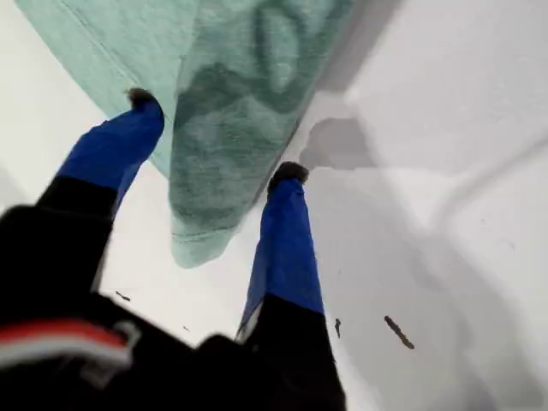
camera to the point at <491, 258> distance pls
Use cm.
13.4 centimeters from the camera.
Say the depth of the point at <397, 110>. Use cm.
Approximately 12.2 centimeters.
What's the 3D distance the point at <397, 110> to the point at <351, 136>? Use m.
Estimated: 0.017 meters.
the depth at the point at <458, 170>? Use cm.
Maybe 12.3 centimeters.
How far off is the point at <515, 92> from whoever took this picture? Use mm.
107 millimeters from the camera.
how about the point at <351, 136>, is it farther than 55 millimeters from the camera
yes
